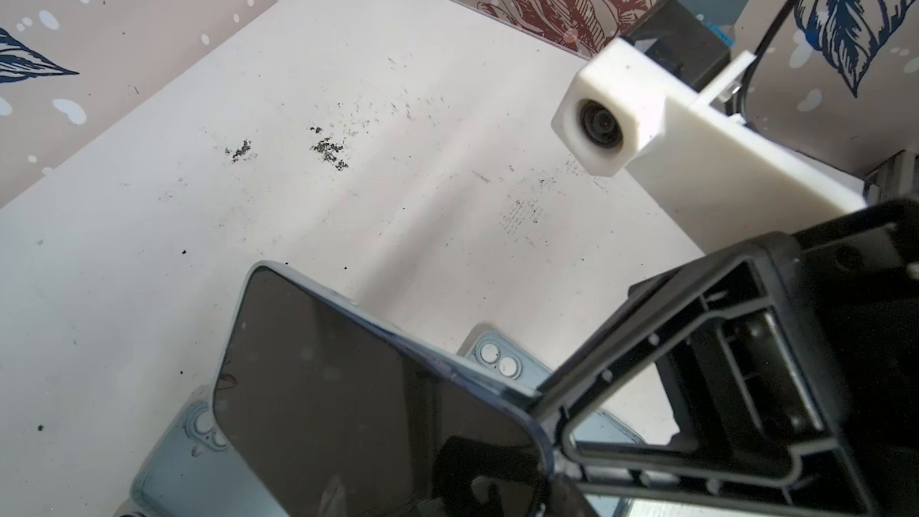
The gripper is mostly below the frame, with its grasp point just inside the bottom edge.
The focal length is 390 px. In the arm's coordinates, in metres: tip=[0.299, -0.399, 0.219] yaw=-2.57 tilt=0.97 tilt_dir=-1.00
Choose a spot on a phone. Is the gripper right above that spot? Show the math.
Phone: pixel (432, 441)
Where the gripper would land: (439, 496)
Offset right in the image ≈ -0.003 m
Offset up in the image ≈ 0.014 m
Image right, in the arm's axes = (cos(yaw), sin(yaw)) = (cos(-2.57), sin(-2.57)) = (-0.841, -0.541)
Image up, in the arm's axes = (-sin(yaw), cos(yaw)) = (0.541, -0.841)
Move = offset right × image right + offset up × image up = -0.003 × (-0.841, -0.541) + 0.014 × (0.541, -0.841) = (0.010, -0.010) m
Goal = tip + move = (0.299, -0.399) + (0.010, -0.010) = (0.309, -0.409) m
Length of the move = √(0.010² + (-0.010)²) = 0.014 m
Lined up (within 0.02 m)? 0.014 < 0.02, so yes
